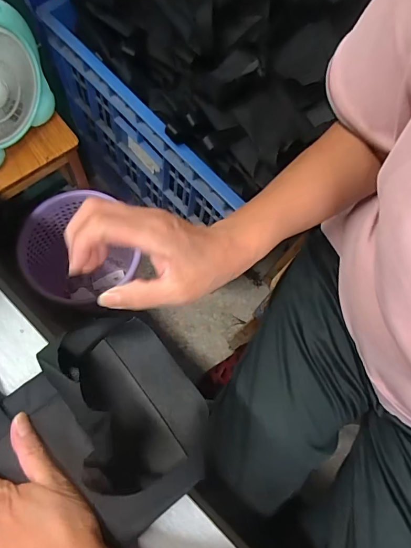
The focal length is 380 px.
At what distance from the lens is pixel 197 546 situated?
29.2 centimetres

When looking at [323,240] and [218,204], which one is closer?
[323,240]

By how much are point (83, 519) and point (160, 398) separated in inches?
4.23

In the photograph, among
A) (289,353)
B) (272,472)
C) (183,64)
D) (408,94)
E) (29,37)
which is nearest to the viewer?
(408,94)

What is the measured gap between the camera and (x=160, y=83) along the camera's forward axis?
0.751m

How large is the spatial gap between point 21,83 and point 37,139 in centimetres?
11.4

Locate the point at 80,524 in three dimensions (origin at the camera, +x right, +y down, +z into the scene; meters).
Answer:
(-0.091, 0.182, 0.256)

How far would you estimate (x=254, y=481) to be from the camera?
40.1cm

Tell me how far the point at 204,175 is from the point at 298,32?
0.309m

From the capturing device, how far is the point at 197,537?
29.4 cm

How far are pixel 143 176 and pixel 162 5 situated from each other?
0.339 metres

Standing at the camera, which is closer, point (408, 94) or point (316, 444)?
point (408, 94)

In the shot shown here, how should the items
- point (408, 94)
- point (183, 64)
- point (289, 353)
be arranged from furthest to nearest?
point (183, 64) → point (289, 353) → point (408, 94)

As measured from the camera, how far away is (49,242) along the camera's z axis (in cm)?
88.0

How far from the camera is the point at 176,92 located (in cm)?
75.3

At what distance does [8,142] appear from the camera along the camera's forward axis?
0.695 m

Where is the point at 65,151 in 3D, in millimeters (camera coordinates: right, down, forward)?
(-282, -240, 749)

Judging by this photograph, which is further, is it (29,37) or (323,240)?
(29,37)

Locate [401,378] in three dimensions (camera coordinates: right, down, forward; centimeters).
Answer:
(18.4, 10.2, 38.7)

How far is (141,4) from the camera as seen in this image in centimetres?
72.7

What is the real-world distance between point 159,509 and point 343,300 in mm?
283

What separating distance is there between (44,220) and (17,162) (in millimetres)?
174

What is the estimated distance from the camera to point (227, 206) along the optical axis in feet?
2.376
